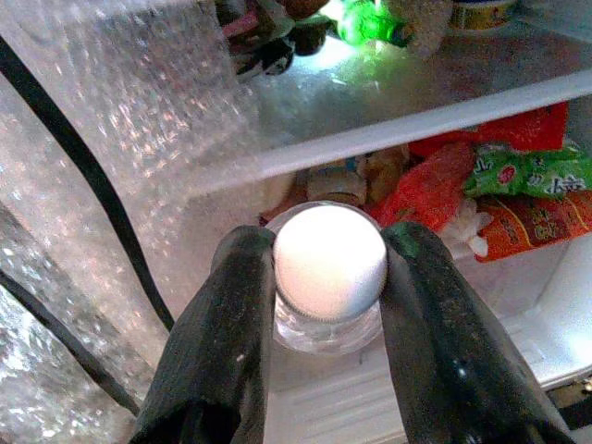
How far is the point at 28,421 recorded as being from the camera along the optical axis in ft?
0.92

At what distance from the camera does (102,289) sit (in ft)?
0.79

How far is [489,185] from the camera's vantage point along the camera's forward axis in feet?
1.56

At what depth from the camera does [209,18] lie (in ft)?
0.80

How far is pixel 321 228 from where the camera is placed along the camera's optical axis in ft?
0.30

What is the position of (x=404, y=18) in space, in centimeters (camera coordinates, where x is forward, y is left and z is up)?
(51.2, -14.4, 27.8)

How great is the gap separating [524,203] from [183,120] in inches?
18.33

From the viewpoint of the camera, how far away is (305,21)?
53.2cm

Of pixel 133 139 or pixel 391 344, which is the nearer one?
pixel 391 344

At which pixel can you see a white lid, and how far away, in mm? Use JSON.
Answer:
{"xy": [328, 259], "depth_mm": 89}

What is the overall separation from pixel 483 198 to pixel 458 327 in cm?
50.1

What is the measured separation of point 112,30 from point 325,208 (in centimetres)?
21.1

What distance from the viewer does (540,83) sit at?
1.329ft

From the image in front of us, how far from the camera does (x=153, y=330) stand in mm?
289

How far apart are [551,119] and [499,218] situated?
135 millimetres

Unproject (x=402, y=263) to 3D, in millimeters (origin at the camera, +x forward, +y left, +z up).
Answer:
(81, -22, -9)

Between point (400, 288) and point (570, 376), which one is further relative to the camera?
point (570, 376)

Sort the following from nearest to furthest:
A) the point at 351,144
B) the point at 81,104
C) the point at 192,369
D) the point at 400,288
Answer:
the point at 192,369, the point at 400,288, the point at 81,104, the point at 351,144
